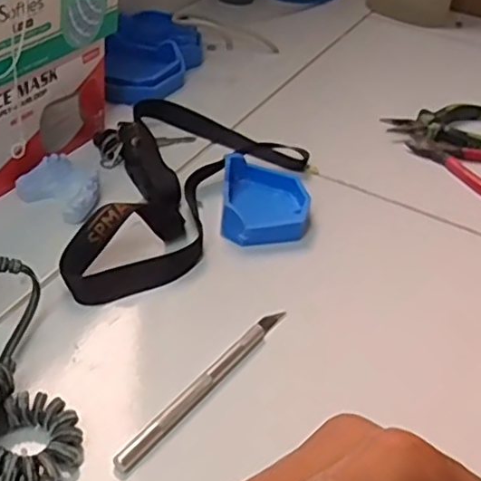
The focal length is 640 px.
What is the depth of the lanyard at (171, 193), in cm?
47.9
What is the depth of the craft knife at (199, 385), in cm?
34.3
